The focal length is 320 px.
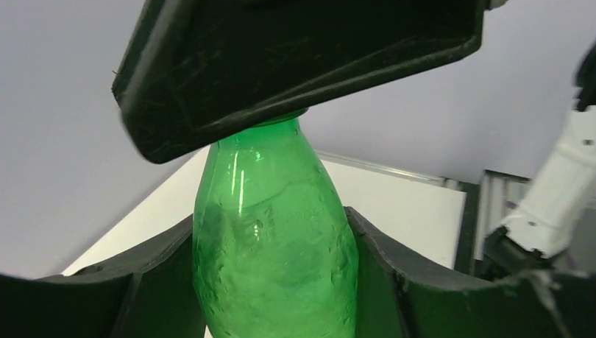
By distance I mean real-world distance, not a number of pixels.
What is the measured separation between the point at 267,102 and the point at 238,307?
6.0cm

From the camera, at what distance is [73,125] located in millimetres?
599

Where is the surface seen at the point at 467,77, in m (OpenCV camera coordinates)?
(0.344, -0.185, 0.650)

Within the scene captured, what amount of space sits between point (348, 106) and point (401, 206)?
0.283 metres

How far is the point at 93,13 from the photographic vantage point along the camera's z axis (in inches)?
23.14

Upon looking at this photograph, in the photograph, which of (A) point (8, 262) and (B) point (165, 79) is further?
(A) point (8, 262)

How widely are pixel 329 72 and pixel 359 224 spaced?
0.208ft

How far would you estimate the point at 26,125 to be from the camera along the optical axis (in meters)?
0.531

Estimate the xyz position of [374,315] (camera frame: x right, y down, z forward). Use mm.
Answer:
(21, 40, 86)

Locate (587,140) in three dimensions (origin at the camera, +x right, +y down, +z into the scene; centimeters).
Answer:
(31.0, -3.1, 34.3)

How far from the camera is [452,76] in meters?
0.661

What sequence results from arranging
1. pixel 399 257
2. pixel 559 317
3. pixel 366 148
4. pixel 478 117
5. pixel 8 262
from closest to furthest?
pixel 559 317 → pixel 399 257 → pixel 8 262 → pixel 478 117 → pixel 366 148

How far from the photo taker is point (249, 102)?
0.065 meters

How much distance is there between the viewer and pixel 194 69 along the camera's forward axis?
0.058m

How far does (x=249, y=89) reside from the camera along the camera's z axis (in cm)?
6.4

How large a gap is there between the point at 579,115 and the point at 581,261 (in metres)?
0.365

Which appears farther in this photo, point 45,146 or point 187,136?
point 45,146

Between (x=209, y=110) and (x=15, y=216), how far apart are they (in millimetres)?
686

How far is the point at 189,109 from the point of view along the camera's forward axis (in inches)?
2.37

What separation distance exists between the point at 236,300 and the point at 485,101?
0.722 m

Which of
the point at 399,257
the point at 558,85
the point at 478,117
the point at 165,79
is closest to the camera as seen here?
the point at 165,79

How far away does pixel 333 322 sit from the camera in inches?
3.76

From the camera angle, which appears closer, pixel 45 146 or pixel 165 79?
pixel 165 79
